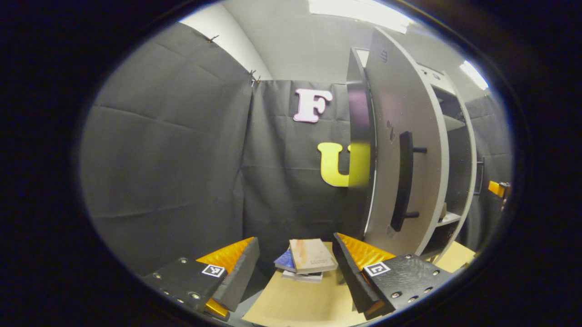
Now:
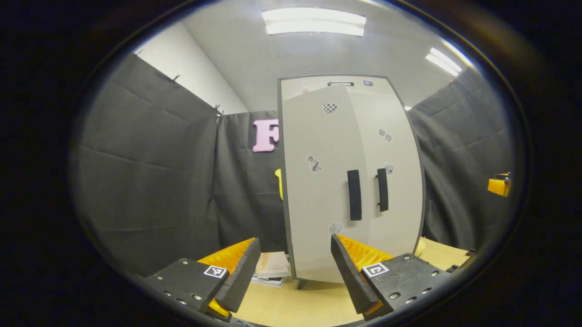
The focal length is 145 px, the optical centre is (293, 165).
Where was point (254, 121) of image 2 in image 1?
[297, 90]
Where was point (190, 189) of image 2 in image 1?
[216, 157]
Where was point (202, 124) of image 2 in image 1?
[236, 86]
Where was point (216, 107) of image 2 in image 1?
[252, 72]
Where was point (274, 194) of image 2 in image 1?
[314, 170]
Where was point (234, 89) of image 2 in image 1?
[265, 59]
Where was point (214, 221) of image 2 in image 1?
[239, 197]
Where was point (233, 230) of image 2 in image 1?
[261, 210]
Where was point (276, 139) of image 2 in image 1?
[321, 110]
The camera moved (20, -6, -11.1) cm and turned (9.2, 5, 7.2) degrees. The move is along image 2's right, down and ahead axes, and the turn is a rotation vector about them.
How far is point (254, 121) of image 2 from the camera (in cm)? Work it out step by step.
In image 1: (297, 90)
Lens distortion: too large to triangulate
Estimated depth: about 117.0 cm
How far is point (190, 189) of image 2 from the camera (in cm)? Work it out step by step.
In image 1: (216, 157)
Lens distortion: too large to triangulate
Estimated depth: about 76.2 cm
